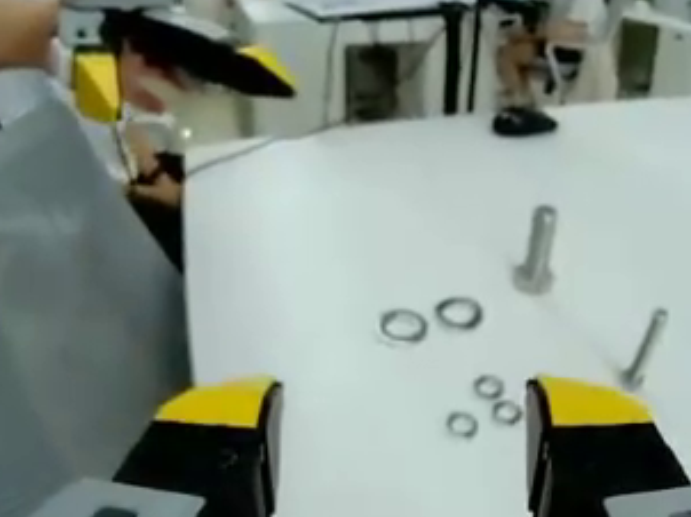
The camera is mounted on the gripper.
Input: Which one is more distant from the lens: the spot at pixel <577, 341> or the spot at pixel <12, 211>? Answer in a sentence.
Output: Of the pair the spot at pixel <577, 341> and the spot at pixel <12, 211>, the one farther out is the spot at pixel <577, 341>.
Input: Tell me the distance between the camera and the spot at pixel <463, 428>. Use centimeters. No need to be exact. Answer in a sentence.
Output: The range from the camera to the spot at pixel <463, 428> is 26 cm.
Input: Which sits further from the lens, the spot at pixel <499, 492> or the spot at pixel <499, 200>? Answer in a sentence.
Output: Given the spot at pixel <499, 200> and the spot at pixel <499, 492>, the farther one from the lens is the spot at pixel <499, 200>.
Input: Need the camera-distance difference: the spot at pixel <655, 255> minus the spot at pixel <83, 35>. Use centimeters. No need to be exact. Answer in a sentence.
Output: The depth gap between the spot at pixel <83, 35> and the farther spot at pixel <655, 255> is 15 cm.
